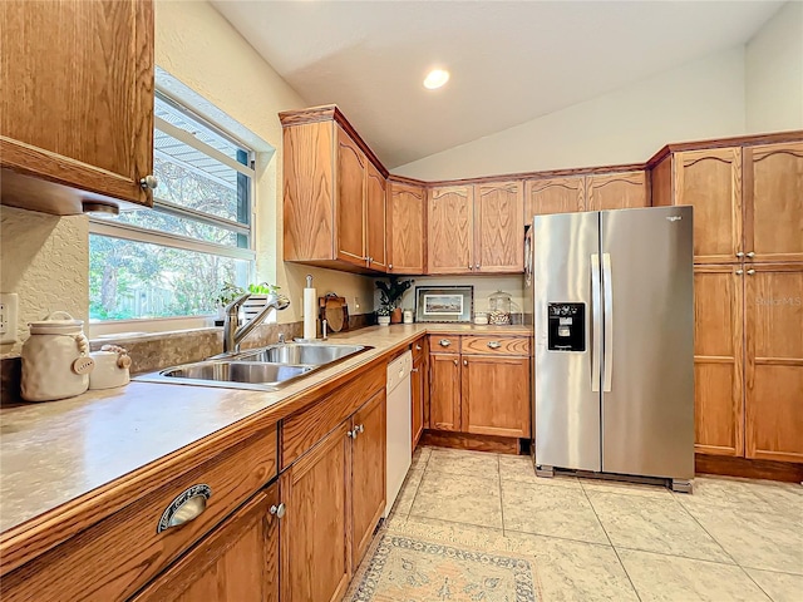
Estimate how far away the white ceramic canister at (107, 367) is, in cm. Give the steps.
Opposite edges: (108, 344), (108, 389)
Physical size: about 12.5 cm
Size in the image = 389 - 344 = 45 px
Focal length: about 370 px
Distance = focal length * physical size / size in the image = 370 * 12.5 / 45 = 102.8 cm
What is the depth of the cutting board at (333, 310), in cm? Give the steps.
Opposite edges: (333, 293), (333, 333)
Physical size: about 28.8 cm
Size in the image = 333 - 293 = 40 px
Distance = focal length * physical size / size in the image = 370 * 28.8 / 40 = 266.4 cm
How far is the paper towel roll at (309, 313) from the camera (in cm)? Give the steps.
Opposite edges: (310, 287), (310, 340)
Physical size: about 30.9 cm
Size in the image = 340 - 287 = 53 px
Distance = focal length * physical size / size in the image = 370 * 30.9 / 53 = 215.7 cm
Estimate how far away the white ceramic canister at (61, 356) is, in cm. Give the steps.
Opposite edges: (56, 311), (56, 400)
Physical size: about 22.0 cm
Size in the image = 400 - 311 = 89 px
Distance = focal length * physical size / size in the image = 370 * 22.0 / 89 = 91.5 cm
